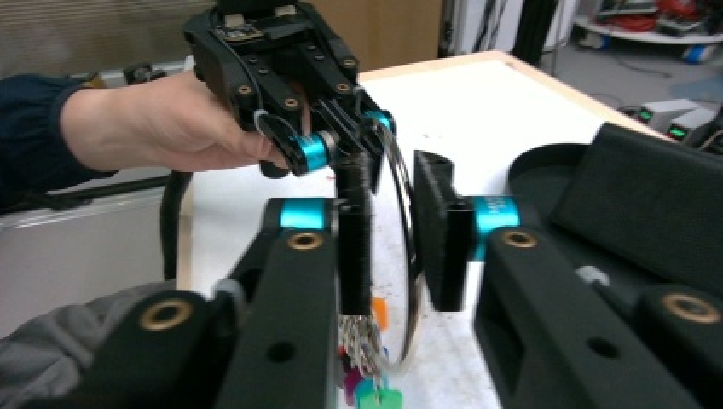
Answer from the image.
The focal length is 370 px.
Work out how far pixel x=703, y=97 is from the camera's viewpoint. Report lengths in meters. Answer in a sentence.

The camera is separated from pixel x=703, y=97 by 1.883 m.

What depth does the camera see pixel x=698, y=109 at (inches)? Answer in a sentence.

Measured from the camera, pixel x=698, y=109 is 58.3 in away.

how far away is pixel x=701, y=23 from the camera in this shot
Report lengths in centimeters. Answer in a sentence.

The range from the camera to pixel x=701, y=23 is 220.1 cm.

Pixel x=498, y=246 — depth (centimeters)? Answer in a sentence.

Pixel x=498, y=246 lies at roughly 7.0 cm from the camera.

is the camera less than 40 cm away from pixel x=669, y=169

yep

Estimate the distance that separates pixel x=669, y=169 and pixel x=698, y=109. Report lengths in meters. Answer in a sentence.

The actual distance between pixel x=669, y=169 and pixel x=698, y=109 is close to 1.683 m.

